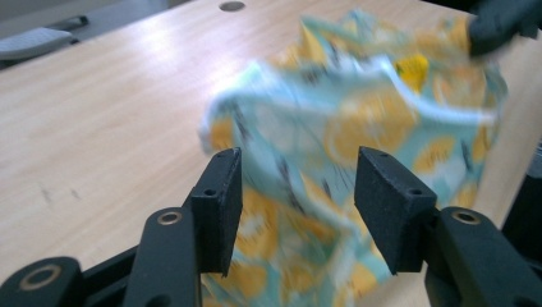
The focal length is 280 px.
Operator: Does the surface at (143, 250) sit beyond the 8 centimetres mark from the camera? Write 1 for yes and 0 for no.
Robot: 0
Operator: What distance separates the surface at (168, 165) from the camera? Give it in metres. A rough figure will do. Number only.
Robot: 0.28
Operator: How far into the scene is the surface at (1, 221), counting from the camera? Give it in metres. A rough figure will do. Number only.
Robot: 0.24
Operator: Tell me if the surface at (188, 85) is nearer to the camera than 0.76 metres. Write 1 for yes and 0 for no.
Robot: 1
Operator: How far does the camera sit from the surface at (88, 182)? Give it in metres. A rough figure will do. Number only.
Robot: 0.27
